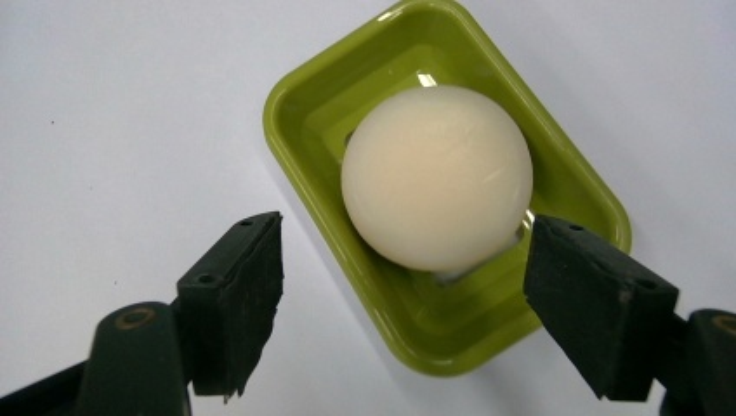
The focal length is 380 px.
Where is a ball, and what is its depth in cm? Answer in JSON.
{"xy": [436, 177], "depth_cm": 12.4}
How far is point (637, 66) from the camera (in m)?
0.166
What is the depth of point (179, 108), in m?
0.194
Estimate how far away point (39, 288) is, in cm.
19.0
